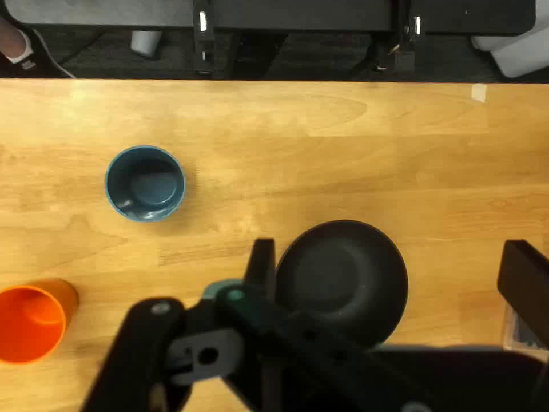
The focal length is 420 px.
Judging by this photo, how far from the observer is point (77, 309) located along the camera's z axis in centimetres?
51.0

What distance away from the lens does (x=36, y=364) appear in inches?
19.94

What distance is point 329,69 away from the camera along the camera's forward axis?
52.58 inches

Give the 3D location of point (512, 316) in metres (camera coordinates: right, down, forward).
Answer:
(0.353, 0.164, 0.596)

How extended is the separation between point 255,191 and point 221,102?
0.12 meters

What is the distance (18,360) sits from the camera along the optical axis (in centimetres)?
42.9

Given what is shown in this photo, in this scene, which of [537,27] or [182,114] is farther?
[537,27]

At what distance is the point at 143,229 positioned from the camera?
0.52 metres

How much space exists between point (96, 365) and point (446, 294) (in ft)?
1.53

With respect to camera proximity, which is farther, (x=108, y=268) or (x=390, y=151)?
(x=390, y=151)

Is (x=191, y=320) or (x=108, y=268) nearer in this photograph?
(x=191, y=320)

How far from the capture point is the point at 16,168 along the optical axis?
0.49 m

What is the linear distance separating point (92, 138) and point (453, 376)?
0.50 m

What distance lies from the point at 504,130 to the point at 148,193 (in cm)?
50.3

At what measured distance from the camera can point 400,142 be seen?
56.6 centimetres

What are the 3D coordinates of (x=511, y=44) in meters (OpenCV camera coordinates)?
(0.739, -0.503, 1.260)

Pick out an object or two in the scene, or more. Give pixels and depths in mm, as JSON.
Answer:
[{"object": "dark blue cup", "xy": [145, 183], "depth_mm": 511}]

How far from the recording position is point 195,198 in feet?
1.72
